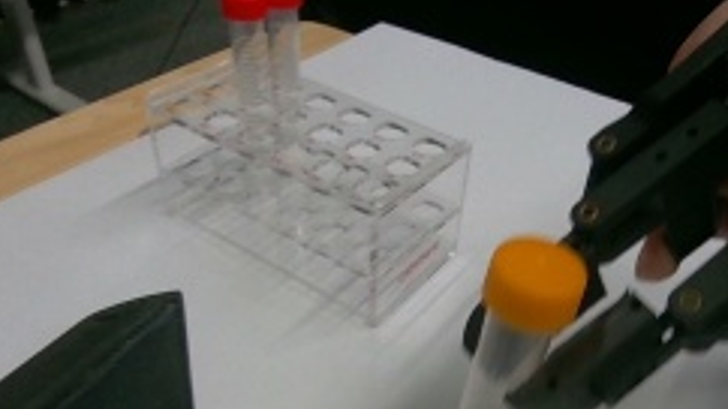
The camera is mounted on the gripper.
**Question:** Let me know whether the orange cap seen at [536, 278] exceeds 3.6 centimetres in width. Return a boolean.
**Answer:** False

